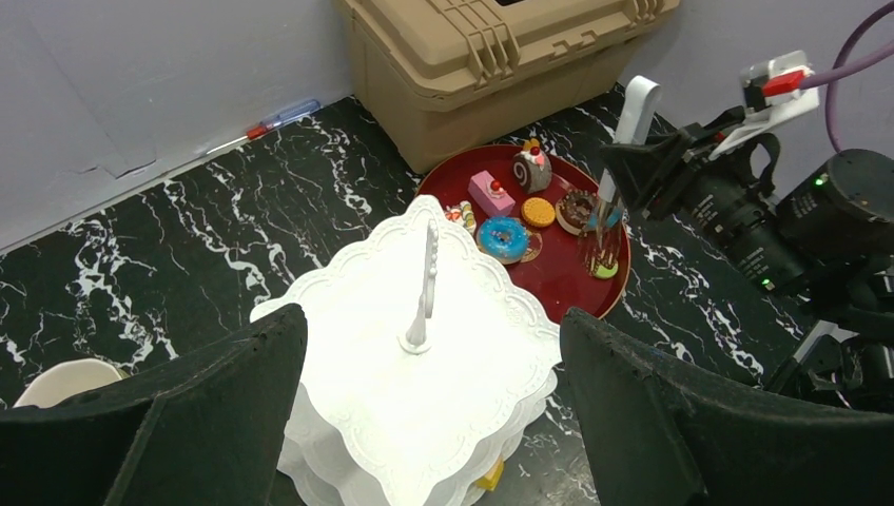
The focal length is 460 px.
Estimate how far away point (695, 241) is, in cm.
67.2
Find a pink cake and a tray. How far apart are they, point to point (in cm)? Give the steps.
Pink cake: pixel (488, 194), depth ≈ 61.7 cm
Tray: pixel (554, 276), depth ≈ 60.9 cm
Difference in the image plane ≈ 14.0 cm
Depth difference = 61.7 − 60.9 = 0.8 cm
Distance = √(difference in the image plane² + depth difference²) = √(14.0² + 0.8²) = 14.0 cm
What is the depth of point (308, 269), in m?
0.57
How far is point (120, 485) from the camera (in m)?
0.06
